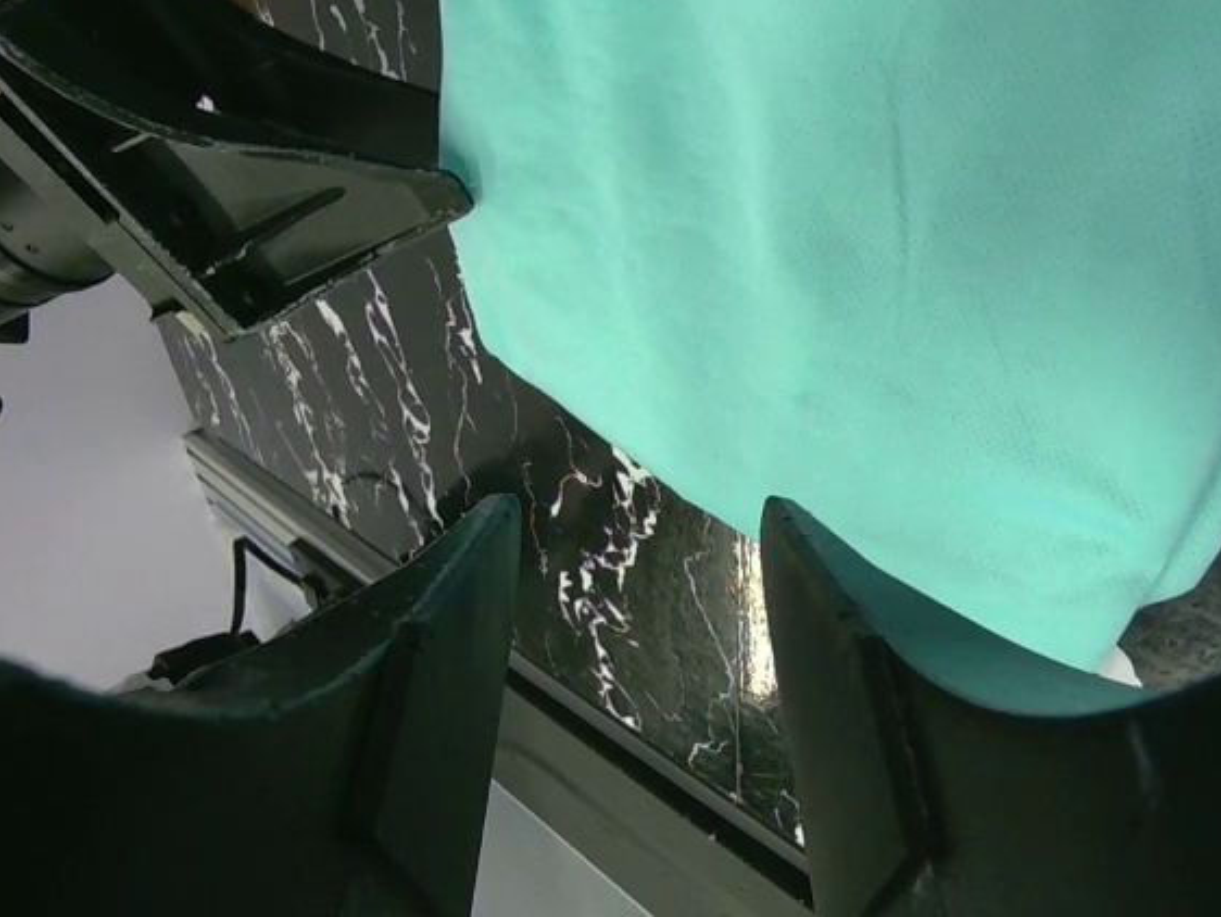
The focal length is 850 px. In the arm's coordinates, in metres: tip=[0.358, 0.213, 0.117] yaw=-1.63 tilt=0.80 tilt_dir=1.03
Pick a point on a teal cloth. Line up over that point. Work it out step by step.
Teal cloth: at (907, 194)
Going straight down, the gripper lands at: (867, 359)
Error right in the image ≈ 0.005 m
Error up in the image ≈ 0.040 m
Image right, in the arm's axes = (cos(yaw), sin(yaw)) = (cos(-1.63), sin(-1.63)) = (-0.059, -0.998)
Image up, in the arm's axes = (-sin(yaw), cos(yaw)) = (0.998, -0.059)
Move = error right × image right + error up × image up = 0.005 × (-0.059, -0.998) + 0.040 × (0.998, -0.059) = (0.040, -0.007) m
Goal = tip + move = (0.358, 0.213) + (0.040, -0.007) = (0.398, 0.206) m
Distance to move = √(0.040² + (-0.007)²) = 0.041 m
Lined up already (within 0.02 m)? 0.041 ≥ 0.02, so no
